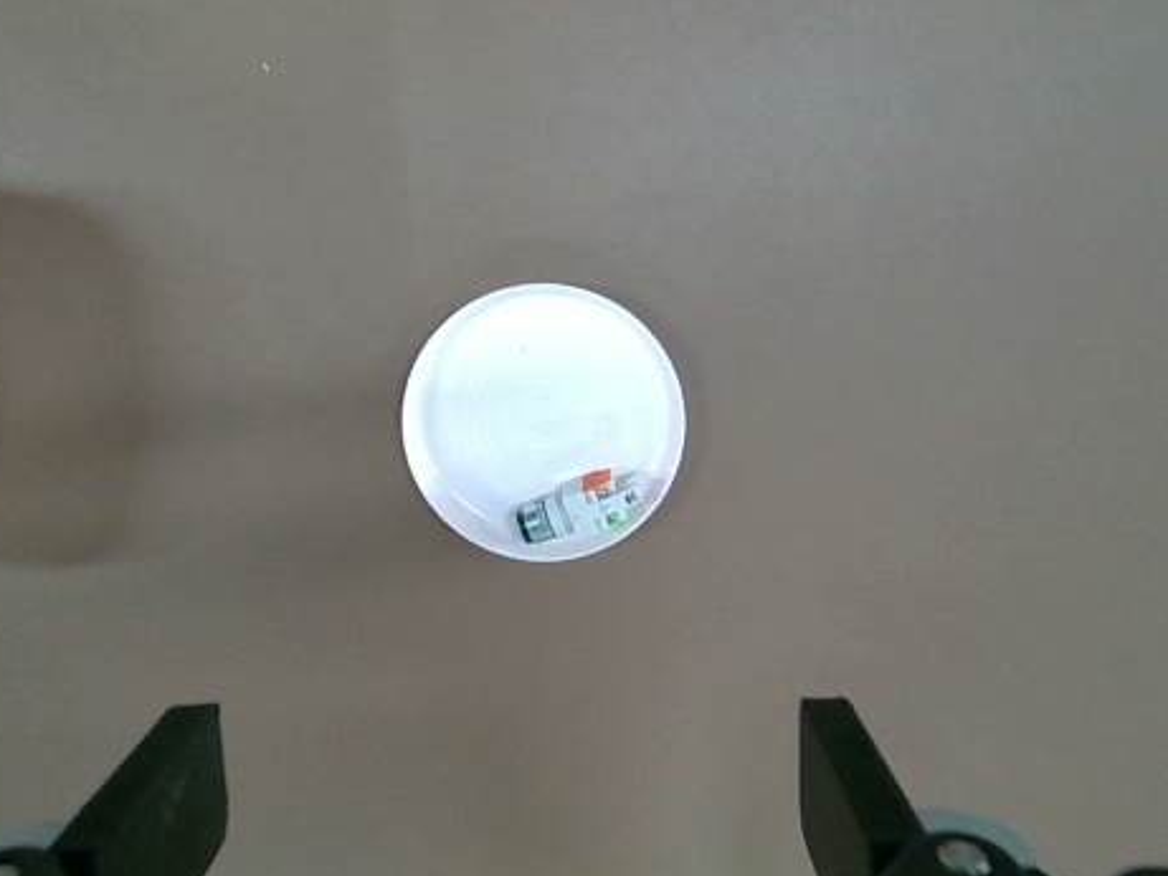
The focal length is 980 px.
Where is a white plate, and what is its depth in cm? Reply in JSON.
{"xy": [545, 386], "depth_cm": 65.2}
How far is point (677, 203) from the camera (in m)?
0.636
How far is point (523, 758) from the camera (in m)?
0.692
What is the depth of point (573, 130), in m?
0.631
